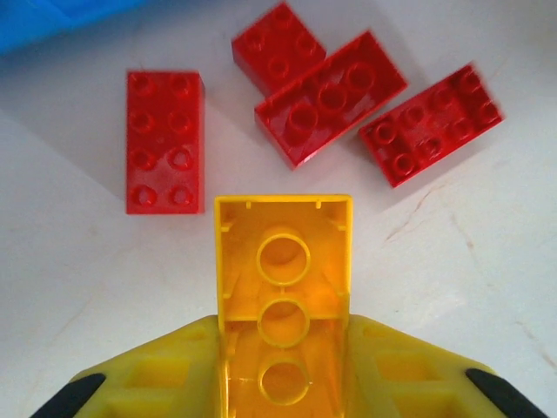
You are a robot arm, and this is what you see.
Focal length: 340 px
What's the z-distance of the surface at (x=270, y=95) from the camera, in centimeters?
15.7 cm

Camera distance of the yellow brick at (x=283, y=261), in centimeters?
8.2 cm

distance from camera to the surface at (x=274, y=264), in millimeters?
82 mm

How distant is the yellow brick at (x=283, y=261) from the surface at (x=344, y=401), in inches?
1.4 in

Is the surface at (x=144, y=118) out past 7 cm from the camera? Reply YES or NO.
YES

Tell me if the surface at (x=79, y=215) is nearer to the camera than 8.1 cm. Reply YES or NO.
NO

